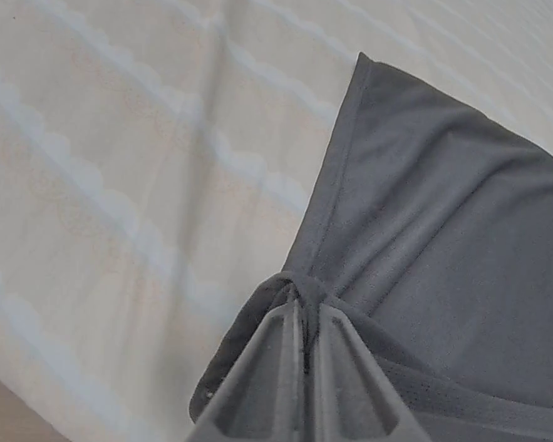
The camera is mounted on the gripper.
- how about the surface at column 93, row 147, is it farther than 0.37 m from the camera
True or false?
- False.
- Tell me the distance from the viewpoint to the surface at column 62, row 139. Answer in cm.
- 17.5 cm.
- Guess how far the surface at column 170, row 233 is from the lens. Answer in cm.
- 17.4 cm.
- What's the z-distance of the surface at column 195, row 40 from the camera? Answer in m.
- 0.224 m.
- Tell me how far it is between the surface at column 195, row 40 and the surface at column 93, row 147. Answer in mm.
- 115 mm.
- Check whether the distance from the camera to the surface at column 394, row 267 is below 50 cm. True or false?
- True.
